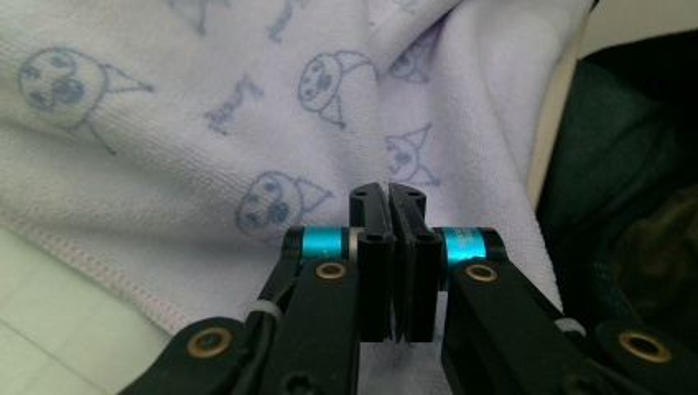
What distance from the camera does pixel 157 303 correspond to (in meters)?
0.092

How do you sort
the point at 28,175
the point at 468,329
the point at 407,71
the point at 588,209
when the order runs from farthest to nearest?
the point at 588,209 > the point at 407,71 > the point at 28,175 > the point at 468,329

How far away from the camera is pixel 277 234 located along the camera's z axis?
99 millimetres

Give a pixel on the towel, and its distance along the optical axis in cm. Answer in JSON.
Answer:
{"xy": [165, 165], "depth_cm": 9.4}

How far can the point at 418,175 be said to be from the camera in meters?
0.138

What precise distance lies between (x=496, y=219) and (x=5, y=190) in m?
0.137

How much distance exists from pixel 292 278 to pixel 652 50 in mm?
349

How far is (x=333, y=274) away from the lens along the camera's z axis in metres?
0.074

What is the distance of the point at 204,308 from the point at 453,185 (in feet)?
0.300

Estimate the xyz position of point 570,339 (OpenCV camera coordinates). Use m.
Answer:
(0.038, 0.024, 0.061)

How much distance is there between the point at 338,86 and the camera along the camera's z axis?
12.7 centimetres

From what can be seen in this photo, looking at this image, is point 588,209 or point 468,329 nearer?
point 468,329

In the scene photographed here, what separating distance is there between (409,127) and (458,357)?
10.0 centimetres

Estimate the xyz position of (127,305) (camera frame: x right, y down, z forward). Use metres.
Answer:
(-0.066, 0.032, 0.106)

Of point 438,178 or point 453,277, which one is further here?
point 438,178

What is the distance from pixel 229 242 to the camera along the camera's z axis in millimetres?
99

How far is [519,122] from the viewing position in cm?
15.8

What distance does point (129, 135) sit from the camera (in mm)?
93
